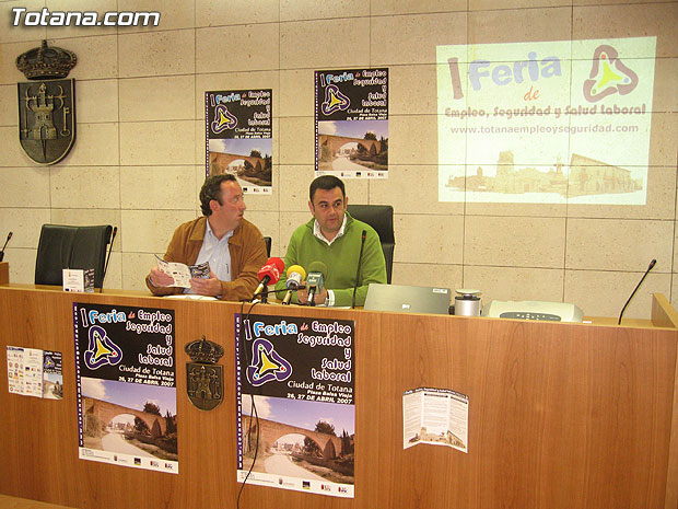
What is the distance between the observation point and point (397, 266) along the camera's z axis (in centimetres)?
400

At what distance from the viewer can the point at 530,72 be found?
142 inches

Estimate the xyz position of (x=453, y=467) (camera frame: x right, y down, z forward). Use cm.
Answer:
(30, 56, 146)

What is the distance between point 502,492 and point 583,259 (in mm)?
2615

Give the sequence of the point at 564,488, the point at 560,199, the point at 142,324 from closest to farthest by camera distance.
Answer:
the point at 564,488, the point at 142,324, the point at 560,199

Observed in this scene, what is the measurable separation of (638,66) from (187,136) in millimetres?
3163

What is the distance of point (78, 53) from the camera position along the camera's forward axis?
4449mm

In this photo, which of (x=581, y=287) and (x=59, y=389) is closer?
(x=59, y=389)

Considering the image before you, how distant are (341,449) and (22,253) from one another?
4.20 meters

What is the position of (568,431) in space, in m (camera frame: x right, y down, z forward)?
(0.57, 0.44, 1.38)

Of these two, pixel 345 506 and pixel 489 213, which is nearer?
pixel 345 506

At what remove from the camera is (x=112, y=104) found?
4422 millimetres

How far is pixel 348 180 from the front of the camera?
13.1 feet

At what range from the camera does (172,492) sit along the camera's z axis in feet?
5.50

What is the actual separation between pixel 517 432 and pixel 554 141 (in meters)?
2.70

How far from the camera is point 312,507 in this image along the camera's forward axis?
1560 millimetres

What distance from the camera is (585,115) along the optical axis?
141 inches

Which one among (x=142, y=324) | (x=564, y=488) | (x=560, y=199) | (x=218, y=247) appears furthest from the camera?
(x=560, y=199)

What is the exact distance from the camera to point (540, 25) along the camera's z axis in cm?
358

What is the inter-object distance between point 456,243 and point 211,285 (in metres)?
2.05

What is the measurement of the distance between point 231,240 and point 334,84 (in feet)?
5.81

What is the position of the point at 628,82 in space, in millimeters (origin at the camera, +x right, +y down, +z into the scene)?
(1825, -1083, 3492)

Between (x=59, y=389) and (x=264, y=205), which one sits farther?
(x=264, y=205)
